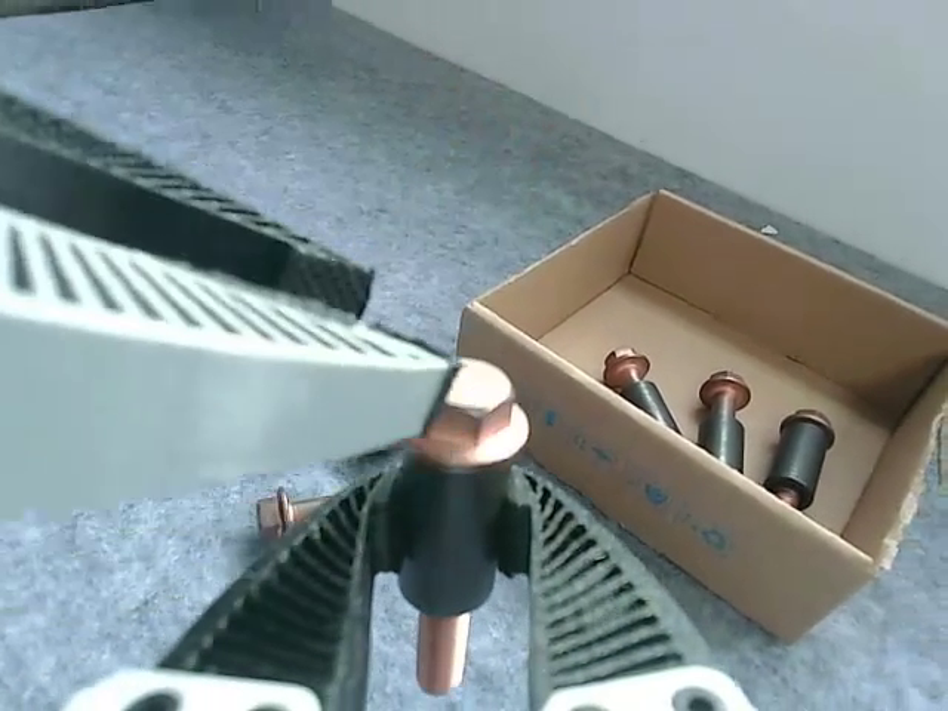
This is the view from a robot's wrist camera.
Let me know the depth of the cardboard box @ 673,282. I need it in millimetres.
352 mm
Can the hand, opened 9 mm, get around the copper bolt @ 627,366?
No
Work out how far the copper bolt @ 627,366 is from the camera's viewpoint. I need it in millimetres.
285 mm
